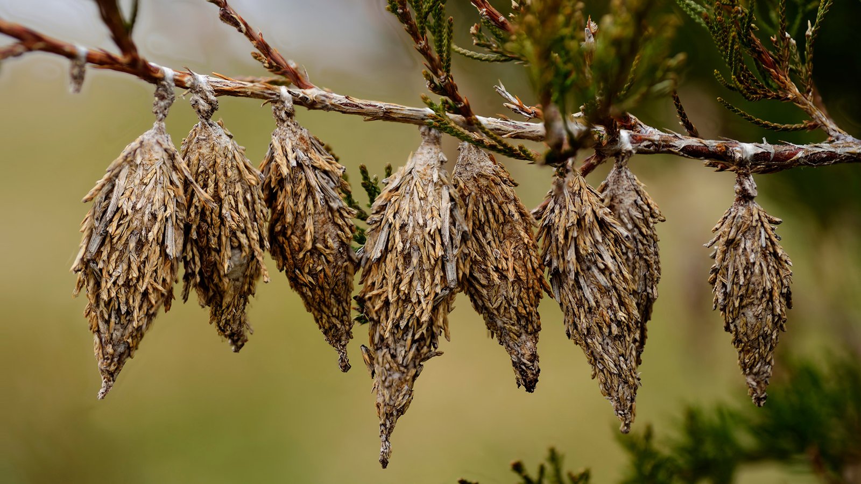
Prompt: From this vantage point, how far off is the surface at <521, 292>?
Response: 10 centimeters

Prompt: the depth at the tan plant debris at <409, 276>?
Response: 10 centimeters

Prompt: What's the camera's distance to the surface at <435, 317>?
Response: 10 centimeters

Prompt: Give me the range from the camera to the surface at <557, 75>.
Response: 8 centimeters

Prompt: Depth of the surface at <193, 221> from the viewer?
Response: 10 centimeters

